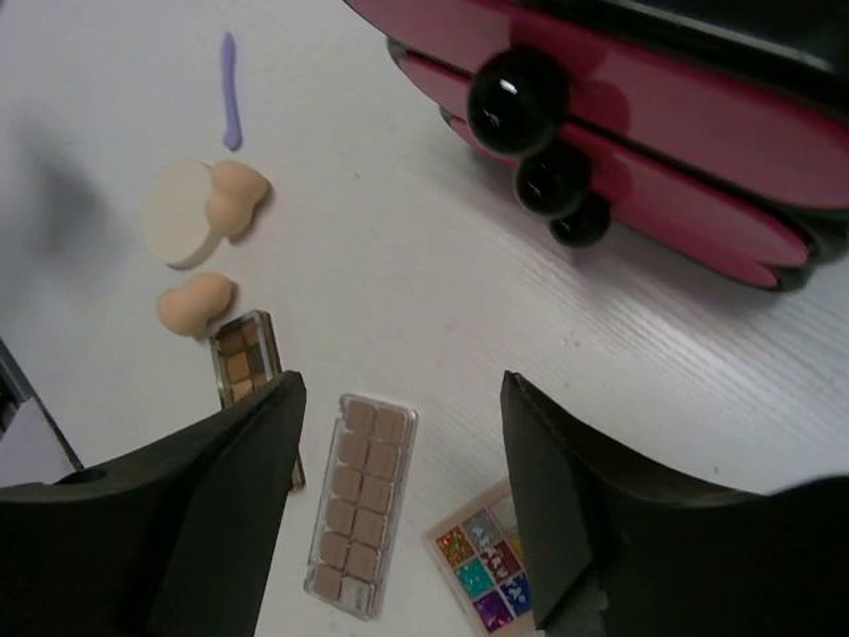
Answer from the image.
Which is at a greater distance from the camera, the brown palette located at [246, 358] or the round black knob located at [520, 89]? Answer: the brown palette
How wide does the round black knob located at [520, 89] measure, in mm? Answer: roughly 28 millimeters
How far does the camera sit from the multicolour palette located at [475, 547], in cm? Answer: roughly 29.0 centimeters
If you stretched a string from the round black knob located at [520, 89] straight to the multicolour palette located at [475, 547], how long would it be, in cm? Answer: roughly 24.0 centimeters
